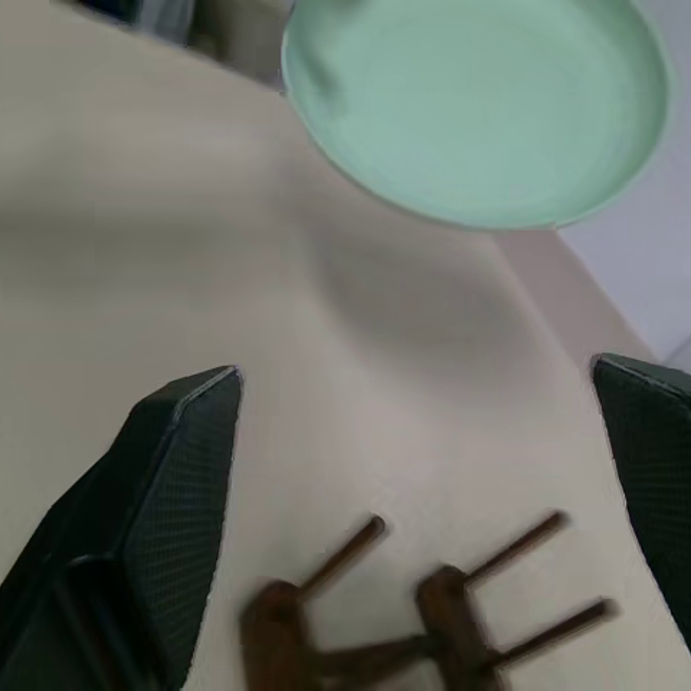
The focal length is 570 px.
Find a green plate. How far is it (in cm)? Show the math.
Location: (484, 114)
Opposite edges: (300, 114), (665, 114)
Span in the image = 665 - 300 = 365 px
True span ≈ 19.2 cm
Depth = focal length * true span / span in the image = 570 * 19.2 / 365 = 30.0 cm
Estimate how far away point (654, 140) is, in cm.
29.2
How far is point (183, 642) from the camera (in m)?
0.072
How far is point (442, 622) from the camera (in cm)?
27.7
